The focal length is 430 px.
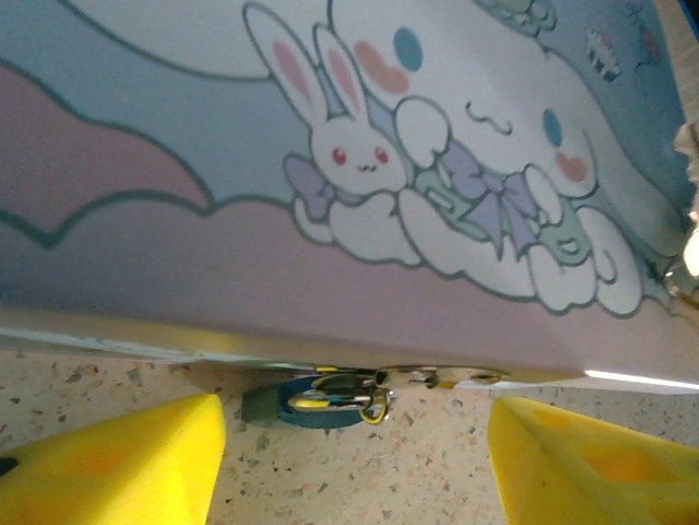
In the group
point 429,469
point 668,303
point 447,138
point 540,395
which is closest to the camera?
point 447,138

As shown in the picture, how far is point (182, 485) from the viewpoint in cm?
7.4

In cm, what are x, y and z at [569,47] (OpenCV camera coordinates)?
(4.9, -4.8, 9.4)

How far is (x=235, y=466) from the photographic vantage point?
10.5cm

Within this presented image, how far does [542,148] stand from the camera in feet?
0.253

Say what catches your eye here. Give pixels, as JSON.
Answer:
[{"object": "padlock", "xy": [311, 404]}]

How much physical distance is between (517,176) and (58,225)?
0.064 metres

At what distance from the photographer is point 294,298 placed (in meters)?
0.044

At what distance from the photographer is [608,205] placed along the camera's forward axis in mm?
84

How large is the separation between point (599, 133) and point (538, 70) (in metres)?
0.020

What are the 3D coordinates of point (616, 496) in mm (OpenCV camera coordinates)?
(35, 31, 55)

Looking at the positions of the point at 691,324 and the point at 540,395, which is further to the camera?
the point at 540,395

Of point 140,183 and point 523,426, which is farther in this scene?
point 523,426

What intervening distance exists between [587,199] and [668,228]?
0.102 feet

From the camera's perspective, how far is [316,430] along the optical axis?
11.8 cm

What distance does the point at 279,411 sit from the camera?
0.106 meters

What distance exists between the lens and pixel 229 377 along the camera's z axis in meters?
0.110

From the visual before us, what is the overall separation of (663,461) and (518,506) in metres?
0.027
